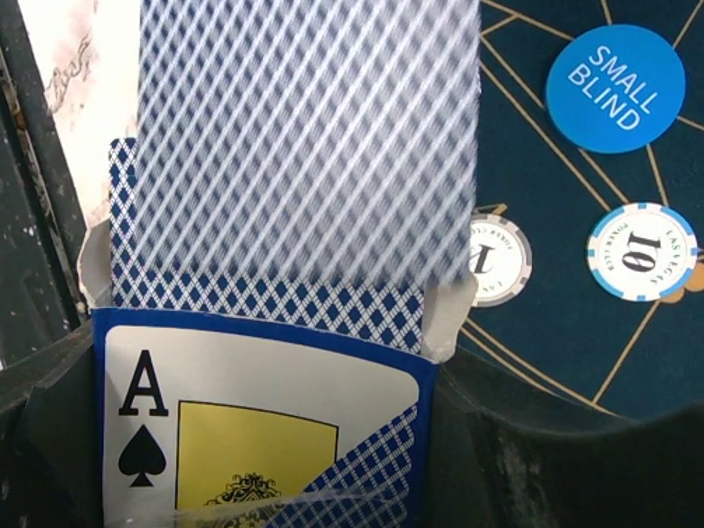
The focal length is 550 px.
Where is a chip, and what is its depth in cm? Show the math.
Position in the image: (641, 245)
Edge pixels: (587, 252), (697, 252)
Size in the image = 697 - 587 = 110 px
Real size ≈ 4.1 cm
Depth = focal length × real size / size in the image = 550 × 4.1 / 110 = 20.5 cm
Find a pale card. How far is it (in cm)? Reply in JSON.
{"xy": [228, 411], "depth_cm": 10.2}
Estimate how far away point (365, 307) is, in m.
0.095
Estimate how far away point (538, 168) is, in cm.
22.8
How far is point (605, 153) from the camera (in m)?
0.217
